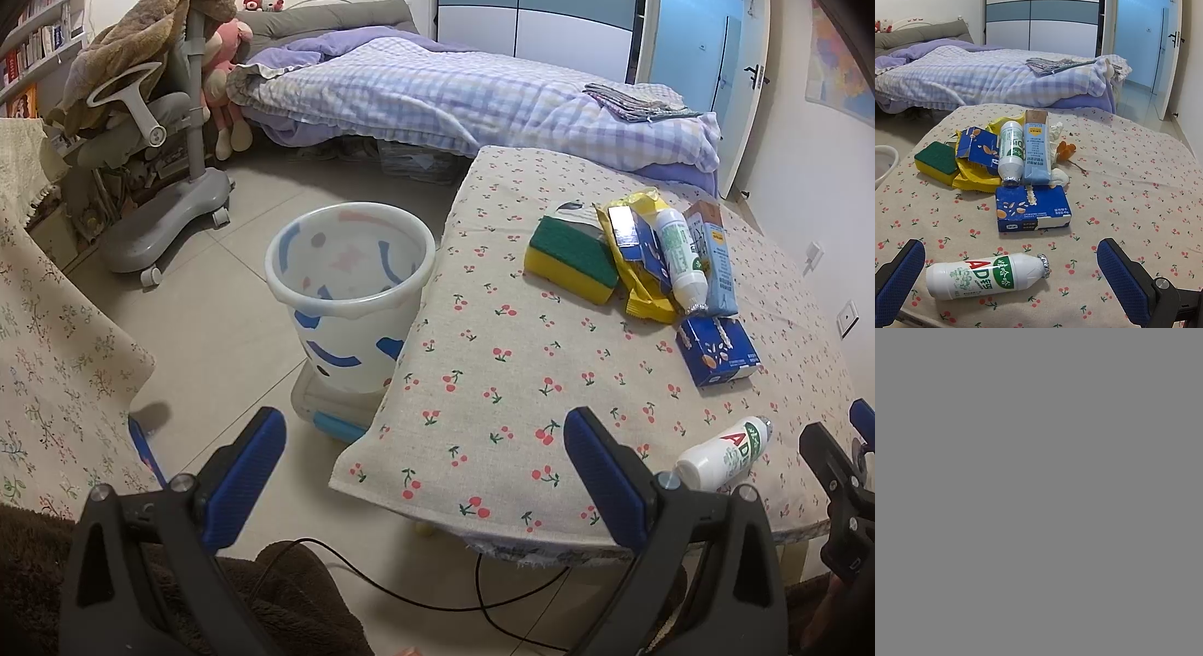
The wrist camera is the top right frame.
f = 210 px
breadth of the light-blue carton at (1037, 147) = 3.6 cm
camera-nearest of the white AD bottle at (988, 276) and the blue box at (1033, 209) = the white AD bottle
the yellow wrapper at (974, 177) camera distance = 29.8 cm
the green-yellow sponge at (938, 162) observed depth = 31.4 cm
